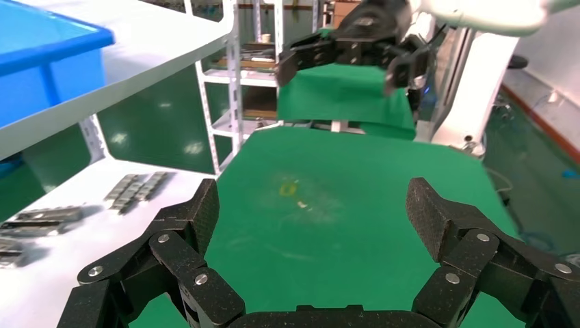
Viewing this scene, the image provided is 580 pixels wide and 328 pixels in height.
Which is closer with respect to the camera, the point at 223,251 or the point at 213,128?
the point at 223,251

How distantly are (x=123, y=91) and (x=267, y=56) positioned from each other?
1.671 meters

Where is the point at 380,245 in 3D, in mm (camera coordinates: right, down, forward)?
(157, 137, 519)

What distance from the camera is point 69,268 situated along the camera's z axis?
0.607m

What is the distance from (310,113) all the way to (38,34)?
123.0 cm

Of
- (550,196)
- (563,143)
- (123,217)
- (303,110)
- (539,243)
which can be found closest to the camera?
(123,217)

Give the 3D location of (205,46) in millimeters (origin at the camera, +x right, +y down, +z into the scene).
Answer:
(-149, -212, 519)

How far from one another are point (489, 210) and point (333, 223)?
0.328m

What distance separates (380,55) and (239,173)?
0.449 m

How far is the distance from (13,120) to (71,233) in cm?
54.6

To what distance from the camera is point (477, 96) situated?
195.1cm

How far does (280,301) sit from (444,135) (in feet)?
6.871

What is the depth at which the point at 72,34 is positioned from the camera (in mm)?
328

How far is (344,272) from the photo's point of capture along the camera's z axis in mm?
469

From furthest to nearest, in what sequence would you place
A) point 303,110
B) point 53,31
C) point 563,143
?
point 563,143 → point 303,110 → point 53,31

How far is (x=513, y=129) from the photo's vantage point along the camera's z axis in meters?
3.371

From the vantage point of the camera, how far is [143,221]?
0.730 m

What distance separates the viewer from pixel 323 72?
1439 mm

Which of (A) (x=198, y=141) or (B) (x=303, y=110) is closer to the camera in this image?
(B) (x=303, y=110)

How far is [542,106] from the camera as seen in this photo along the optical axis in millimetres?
3454

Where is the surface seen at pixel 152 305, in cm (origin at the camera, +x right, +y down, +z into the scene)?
(-19.2, 19.3, 41.3)

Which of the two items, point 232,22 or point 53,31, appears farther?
point 232,22

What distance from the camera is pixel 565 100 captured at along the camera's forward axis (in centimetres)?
314.5
